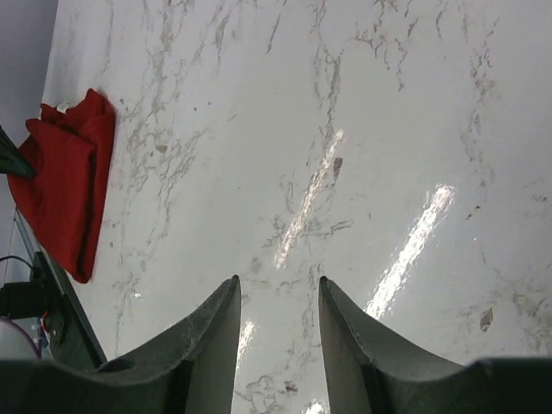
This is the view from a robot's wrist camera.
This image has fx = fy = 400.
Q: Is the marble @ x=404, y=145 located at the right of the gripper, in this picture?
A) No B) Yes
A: B
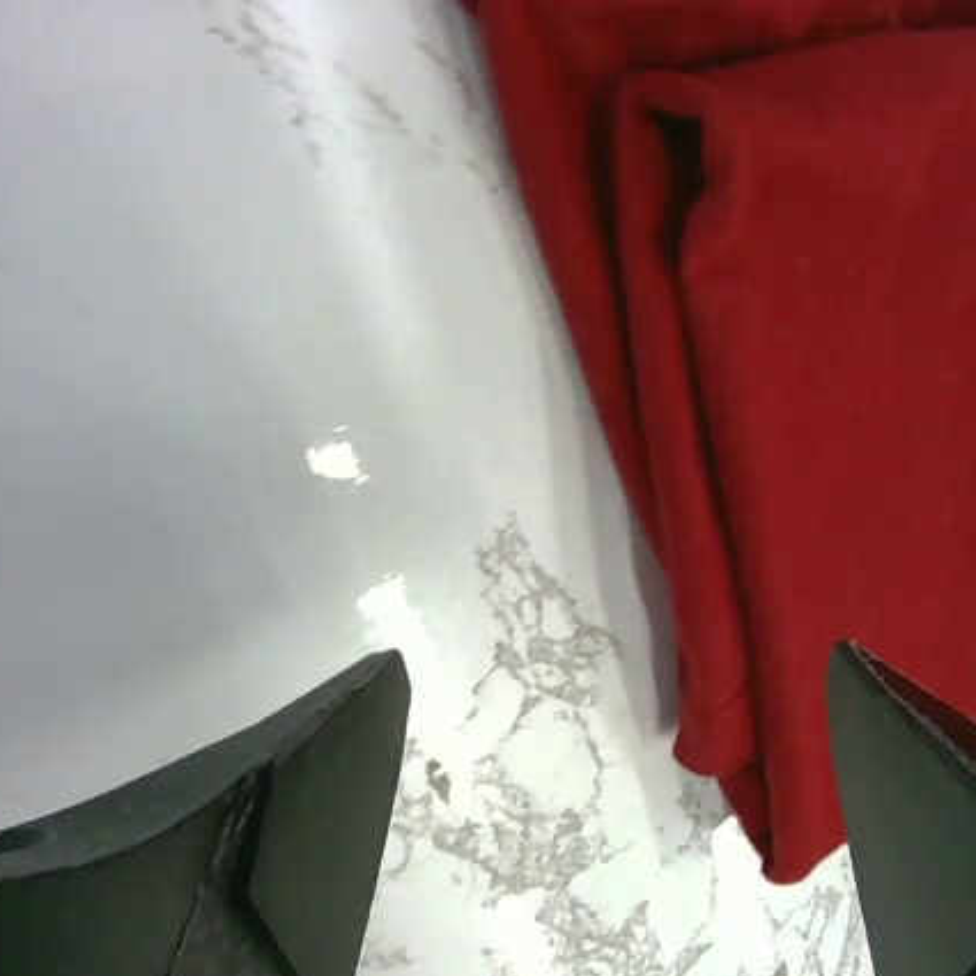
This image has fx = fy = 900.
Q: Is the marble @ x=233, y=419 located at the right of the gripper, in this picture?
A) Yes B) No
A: B
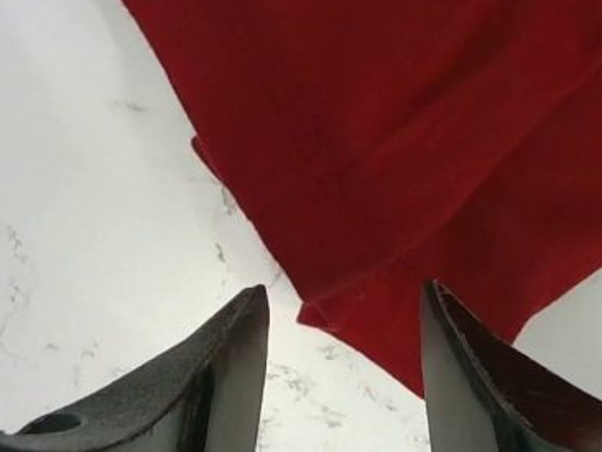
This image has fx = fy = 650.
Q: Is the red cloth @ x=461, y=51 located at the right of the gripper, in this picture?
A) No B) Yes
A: B
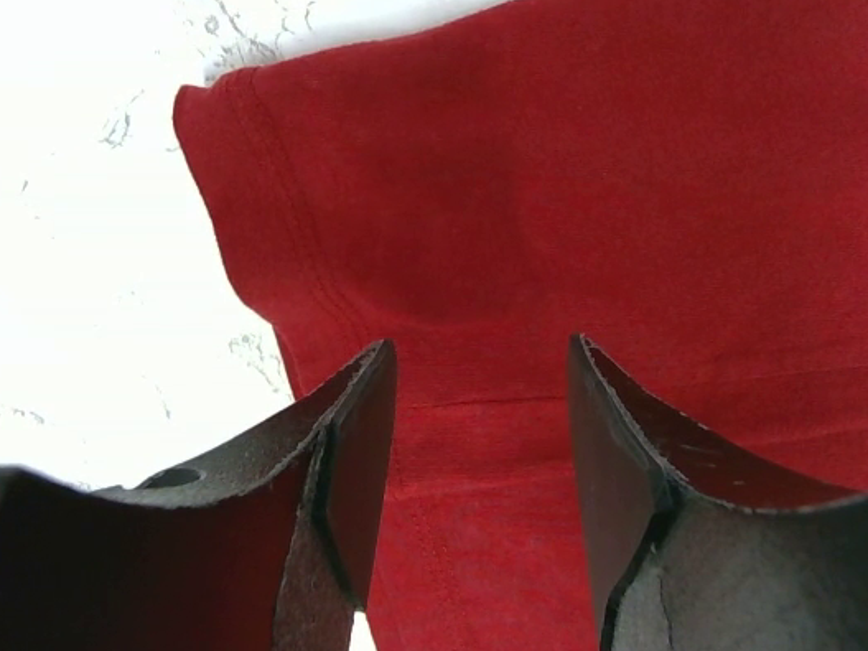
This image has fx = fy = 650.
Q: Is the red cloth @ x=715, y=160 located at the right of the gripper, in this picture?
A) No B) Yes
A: B
